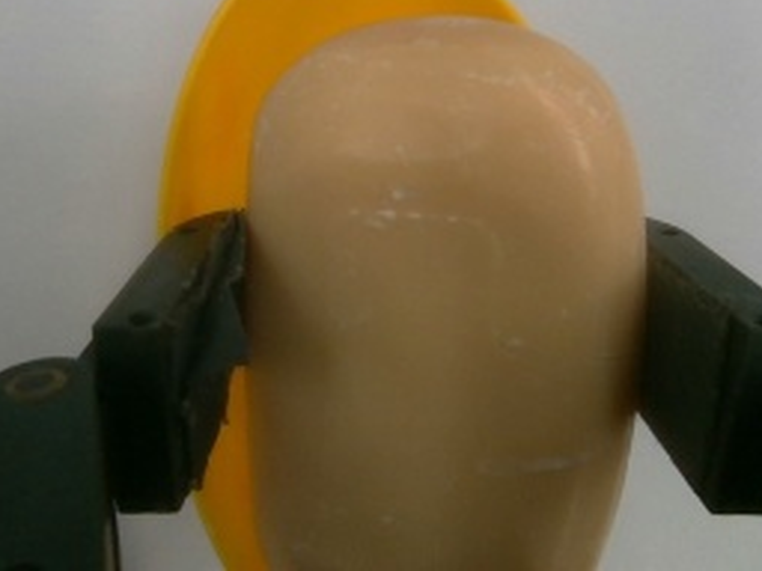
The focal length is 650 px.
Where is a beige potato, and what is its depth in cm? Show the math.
Position in the image: (444, 281)
Edges: (248, 294), (641, 294)
Size in pixels = 641 - 248 = 393 px
Actual size ~ 5.3 cm
Depth = focal length * actual size / size in pixels = 650 * 5.3 / 393 = 8.8 cm
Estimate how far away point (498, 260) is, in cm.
8.0
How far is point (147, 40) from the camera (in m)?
0.15
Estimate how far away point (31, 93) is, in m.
0.15
